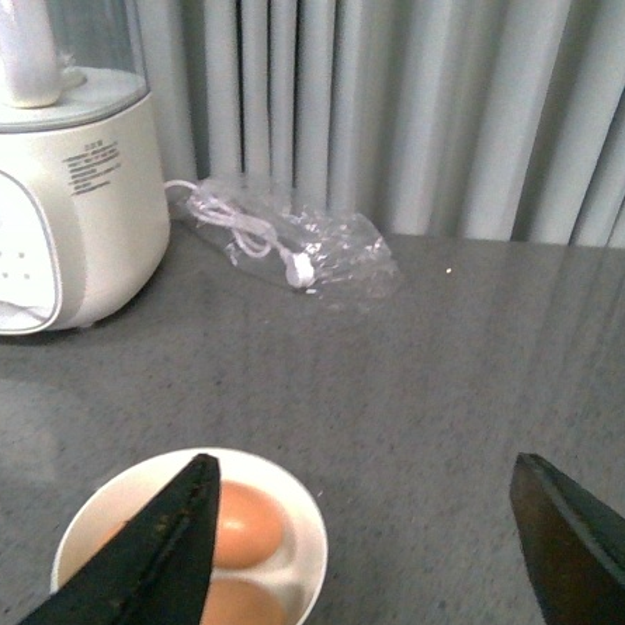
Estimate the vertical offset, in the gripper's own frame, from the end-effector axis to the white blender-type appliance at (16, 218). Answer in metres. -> It's 0.042 metres down.
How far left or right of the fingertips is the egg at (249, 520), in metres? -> My estimate is 0.039 metres to the left.
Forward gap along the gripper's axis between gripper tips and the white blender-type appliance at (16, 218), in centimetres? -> 28.2 centimetres or so.
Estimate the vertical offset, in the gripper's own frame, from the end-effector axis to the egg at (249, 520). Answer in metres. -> The gripper's vertical error to the egg at (249, 520), expressed in its own frame, is 0.140 metres down.
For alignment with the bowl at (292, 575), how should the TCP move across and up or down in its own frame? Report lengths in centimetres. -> Move the gripper 1.7 centimetres to the left and 16.4 centimetres down.
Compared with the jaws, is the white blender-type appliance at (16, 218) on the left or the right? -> left
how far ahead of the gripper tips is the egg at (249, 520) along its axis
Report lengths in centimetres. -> Roughly 11.6 centimetres ahead of the tips.
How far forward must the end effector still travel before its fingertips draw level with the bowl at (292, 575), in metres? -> Roughly 0.103 metres.
